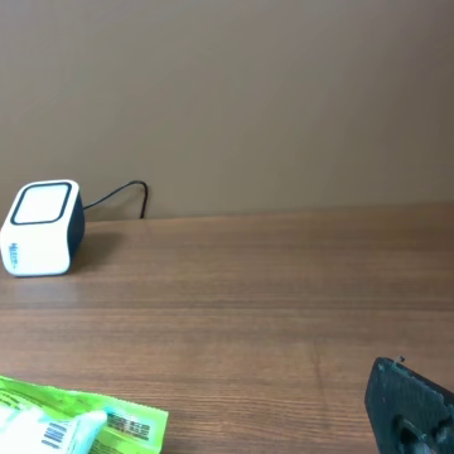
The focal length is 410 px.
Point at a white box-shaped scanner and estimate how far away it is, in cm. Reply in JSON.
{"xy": [43, 225], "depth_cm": 50.4}
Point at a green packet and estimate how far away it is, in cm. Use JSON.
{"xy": [130, 435], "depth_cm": 26.5}
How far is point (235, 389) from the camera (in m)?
0.32
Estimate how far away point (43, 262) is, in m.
0.51
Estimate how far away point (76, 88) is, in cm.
57.1
